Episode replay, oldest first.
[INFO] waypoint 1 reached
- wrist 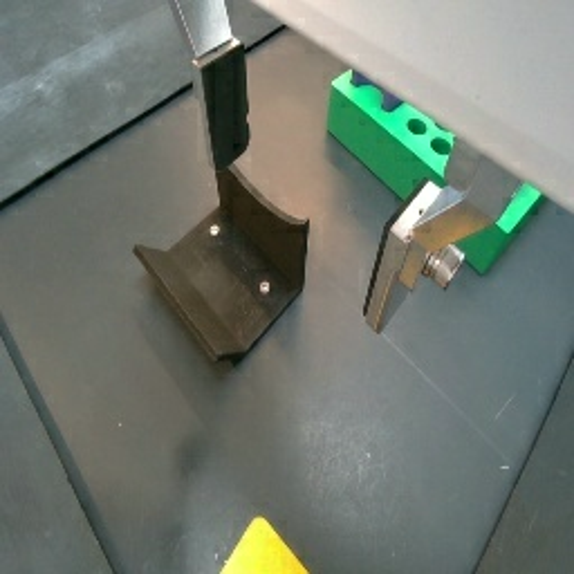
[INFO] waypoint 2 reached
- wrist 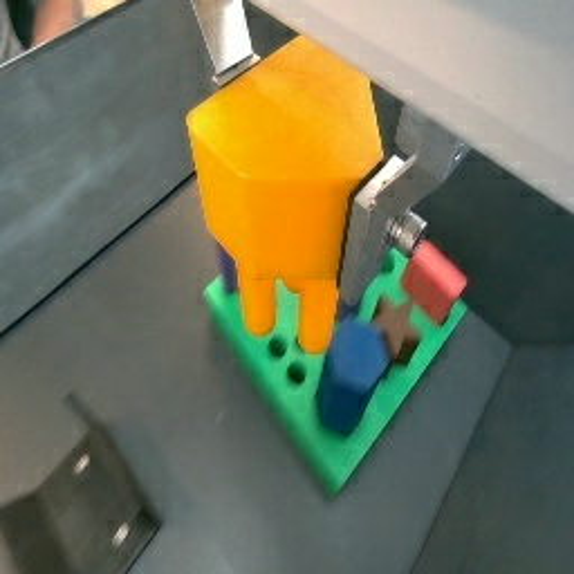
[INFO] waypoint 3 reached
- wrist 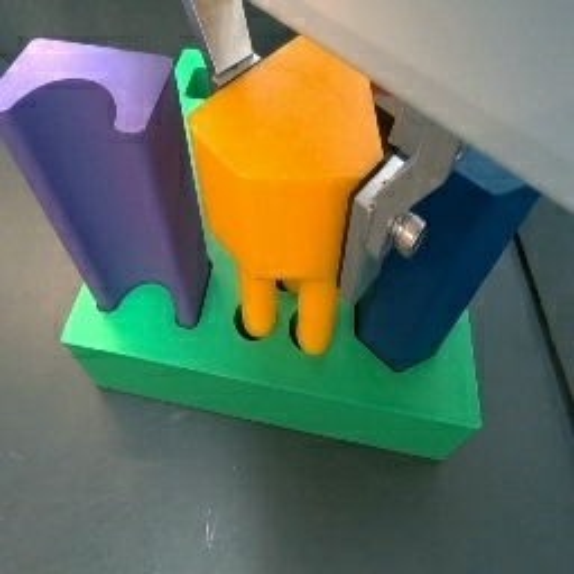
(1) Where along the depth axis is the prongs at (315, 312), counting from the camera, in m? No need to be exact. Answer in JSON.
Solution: {"answer_m": 0.17}
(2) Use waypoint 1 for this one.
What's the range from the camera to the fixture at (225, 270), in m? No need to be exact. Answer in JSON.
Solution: {"answer_m": 0.35}
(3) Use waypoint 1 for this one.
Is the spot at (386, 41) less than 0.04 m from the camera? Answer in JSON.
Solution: {"answer": false}
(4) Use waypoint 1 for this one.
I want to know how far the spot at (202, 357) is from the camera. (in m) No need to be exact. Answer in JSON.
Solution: {"answer_m": 0.31}
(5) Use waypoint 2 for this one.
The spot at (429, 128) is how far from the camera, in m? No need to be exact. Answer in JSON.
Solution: {"answer_m": 0.09}
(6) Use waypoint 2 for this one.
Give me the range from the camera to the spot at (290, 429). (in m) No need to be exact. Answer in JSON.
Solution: {"answer_m": 0.39}
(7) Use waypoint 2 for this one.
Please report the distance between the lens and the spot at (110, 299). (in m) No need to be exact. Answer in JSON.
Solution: {"answer_m": 0.48}
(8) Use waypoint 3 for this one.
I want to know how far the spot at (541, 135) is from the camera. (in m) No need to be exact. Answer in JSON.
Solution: {"answer_m": 0.06}
